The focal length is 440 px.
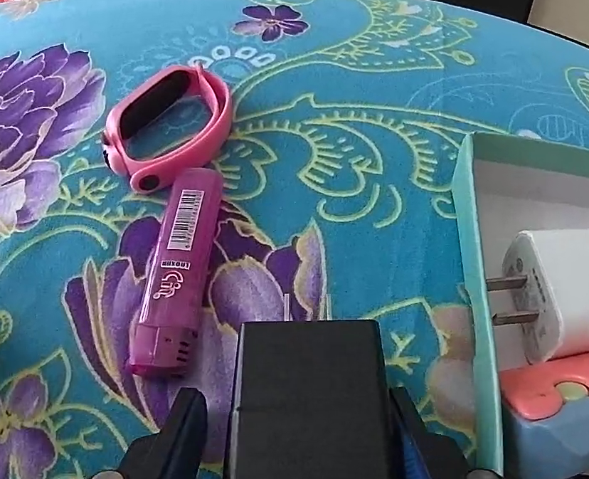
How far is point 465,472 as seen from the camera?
0.08 m

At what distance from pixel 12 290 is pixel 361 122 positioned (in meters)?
0.16

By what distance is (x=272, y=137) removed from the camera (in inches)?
7.25

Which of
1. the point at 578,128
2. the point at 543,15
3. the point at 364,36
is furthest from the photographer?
the point at 543,15

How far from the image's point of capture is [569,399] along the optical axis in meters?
0.09

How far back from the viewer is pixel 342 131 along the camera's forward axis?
7.28 inches

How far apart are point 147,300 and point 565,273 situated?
13.1 cm

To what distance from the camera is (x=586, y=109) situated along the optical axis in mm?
200

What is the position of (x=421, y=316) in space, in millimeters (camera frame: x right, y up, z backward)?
(42, -25, -137)

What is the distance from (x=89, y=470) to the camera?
0.11m

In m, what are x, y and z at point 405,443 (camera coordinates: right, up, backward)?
(0.026, -0.047, -0.091)

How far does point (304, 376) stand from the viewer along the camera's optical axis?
0.10 meters

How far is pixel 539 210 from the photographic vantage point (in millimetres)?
160

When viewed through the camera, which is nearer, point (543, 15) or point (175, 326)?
point (175, 326)

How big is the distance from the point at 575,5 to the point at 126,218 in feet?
4.10

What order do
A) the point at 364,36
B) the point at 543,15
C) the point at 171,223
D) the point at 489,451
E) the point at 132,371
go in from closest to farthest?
the point at 489,451 → the point at 132,371 → the point at 171,223 → the point at 364,36 → the point at 543,15

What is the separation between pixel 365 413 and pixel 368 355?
0.02 metres

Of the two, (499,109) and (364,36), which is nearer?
(499,109)

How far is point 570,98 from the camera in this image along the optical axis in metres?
0.20

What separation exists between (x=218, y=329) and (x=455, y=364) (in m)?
0.08

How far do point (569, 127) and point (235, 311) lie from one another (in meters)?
0.19

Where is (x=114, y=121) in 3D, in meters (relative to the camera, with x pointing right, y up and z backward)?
(-0.076, 0.052, -0.170)

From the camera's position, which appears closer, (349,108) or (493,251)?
(493,251)
